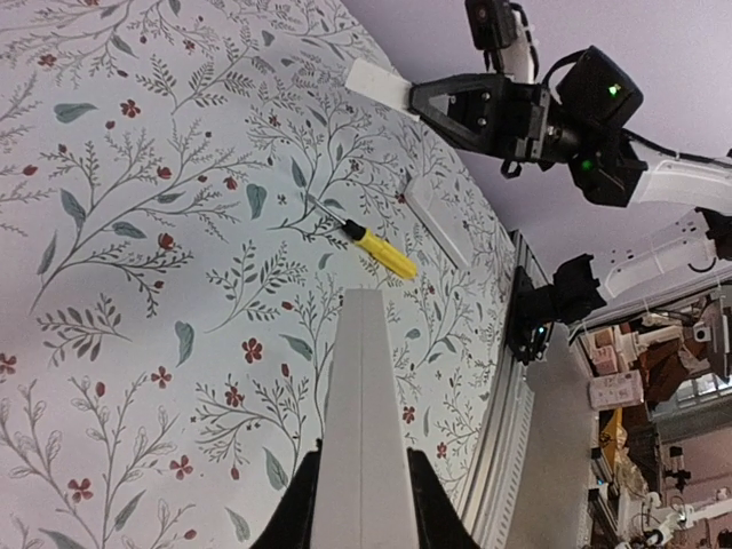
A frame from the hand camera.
the depth at point (599, 416)? Use cm. Digits only. 94.0
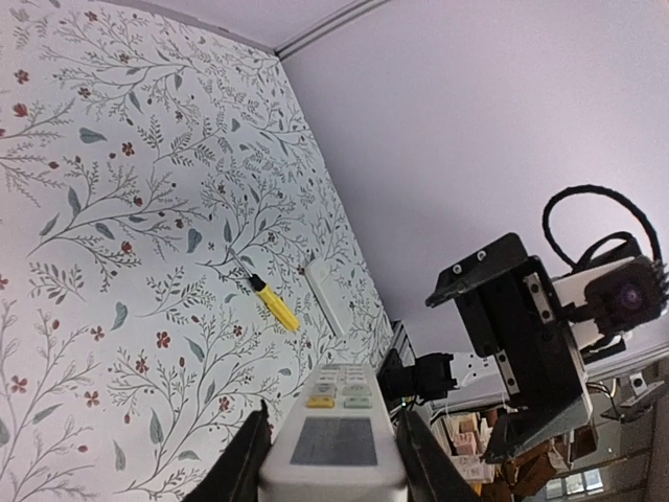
the depth at point (293, 178)? Use cm. Digits only. 62.5
